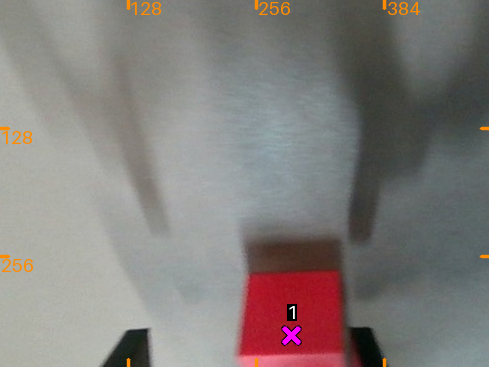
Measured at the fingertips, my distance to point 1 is 1.5 centimetres.
